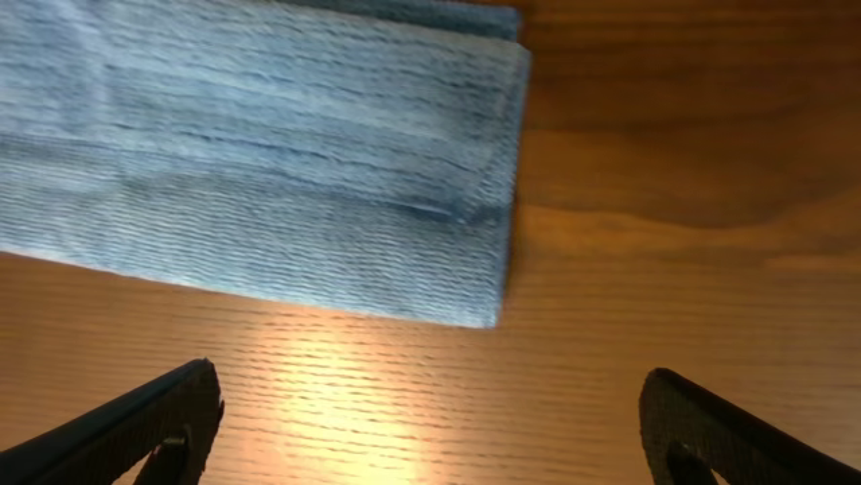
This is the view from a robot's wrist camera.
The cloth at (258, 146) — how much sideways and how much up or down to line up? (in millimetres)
Move 64 mm to the left and 35 mm up.
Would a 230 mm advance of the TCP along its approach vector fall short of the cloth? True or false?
false
